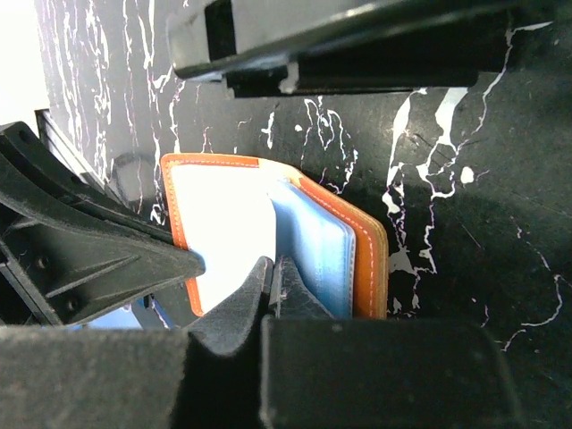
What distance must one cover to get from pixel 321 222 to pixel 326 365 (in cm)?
9.9

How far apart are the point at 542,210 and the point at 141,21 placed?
0.26 meters

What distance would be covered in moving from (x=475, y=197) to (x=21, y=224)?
0.18 meters

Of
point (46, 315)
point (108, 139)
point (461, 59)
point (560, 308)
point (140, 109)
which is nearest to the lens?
point (461, 59)

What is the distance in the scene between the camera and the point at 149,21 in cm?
24.4

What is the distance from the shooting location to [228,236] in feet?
0.65

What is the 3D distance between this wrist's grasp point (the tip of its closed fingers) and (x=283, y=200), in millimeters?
26

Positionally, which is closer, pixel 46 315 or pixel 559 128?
pixel 559 128

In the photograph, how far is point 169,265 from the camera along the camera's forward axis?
7.74 inches

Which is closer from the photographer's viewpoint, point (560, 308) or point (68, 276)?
point (560, 308)

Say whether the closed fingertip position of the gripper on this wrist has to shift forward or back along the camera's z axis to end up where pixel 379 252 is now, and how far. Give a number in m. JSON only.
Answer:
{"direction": "back", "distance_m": 0.025}

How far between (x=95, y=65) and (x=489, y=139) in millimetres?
355

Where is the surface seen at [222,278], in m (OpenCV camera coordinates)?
(-0.034, 0.034, 0.208)

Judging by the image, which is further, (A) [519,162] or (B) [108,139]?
(B) [108,139]

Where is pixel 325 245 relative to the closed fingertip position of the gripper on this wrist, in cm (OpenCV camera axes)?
(1.8, -0.9, -2.1)

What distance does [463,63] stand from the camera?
0.08 meters

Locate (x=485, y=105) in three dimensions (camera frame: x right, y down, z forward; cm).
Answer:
(5.2, -2.9, 10.0)

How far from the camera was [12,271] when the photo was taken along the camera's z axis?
0.17m

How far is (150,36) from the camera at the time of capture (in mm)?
249

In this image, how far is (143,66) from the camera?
267mm

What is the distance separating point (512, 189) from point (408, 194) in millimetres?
32

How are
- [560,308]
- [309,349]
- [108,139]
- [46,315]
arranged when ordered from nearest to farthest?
[309,349] → [560,308] → [46,315] → [108,139]

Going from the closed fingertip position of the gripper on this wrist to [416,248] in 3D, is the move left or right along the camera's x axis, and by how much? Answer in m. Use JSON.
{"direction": "right", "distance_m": 0.047}

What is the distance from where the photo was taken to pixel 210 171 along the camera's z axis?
0.19m

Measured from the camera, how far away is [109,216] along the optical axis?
8.05 inches

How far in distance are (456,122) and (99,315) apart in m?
0.19

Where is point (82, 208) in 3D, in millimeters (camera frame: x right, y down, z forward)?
(-104, -3, 199)
